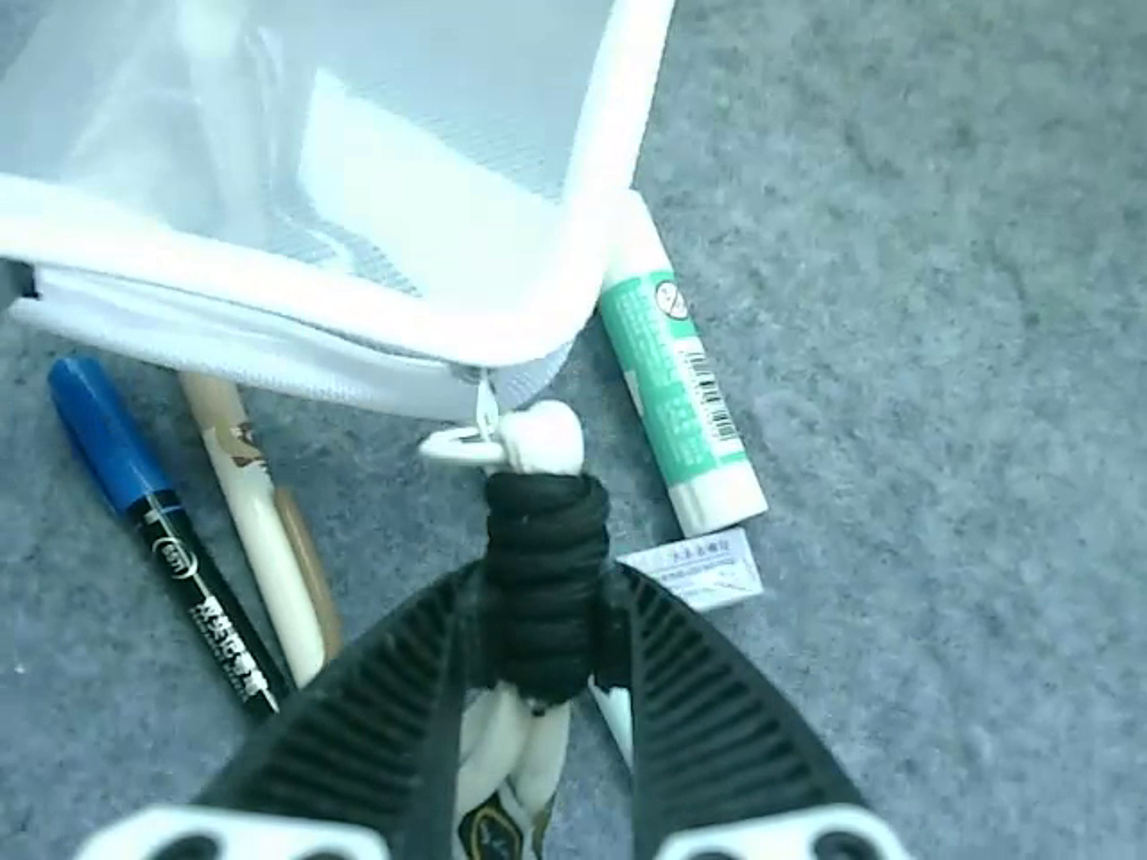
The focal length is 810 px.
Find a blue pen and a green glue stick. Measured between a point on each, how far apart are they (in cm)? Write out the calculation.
Blue pen: at (153, 520), depth: about 18.2 cm
Green glue stick: at (680, 368), depth: about 18.1 cm
Gap in the image plane: about 12.3 cm
Depth gap = 18.2 - 18.1 = 0.1 cm
Total distance = sqrt(gap in the image plane^2 + depth gap^2) = sqrt(12.3^2 + 0.1^2) = 12.3 cm
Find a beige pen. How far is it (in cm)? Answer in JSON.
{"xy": [260, 520], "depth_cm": 18.4}
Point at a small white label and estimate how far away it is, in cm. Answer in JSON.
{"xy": [698, 565], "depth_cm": 17.4}
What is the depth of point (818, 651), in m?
0.19
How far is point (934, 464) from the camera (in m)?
0.20
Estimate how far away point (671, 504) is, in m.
0.19
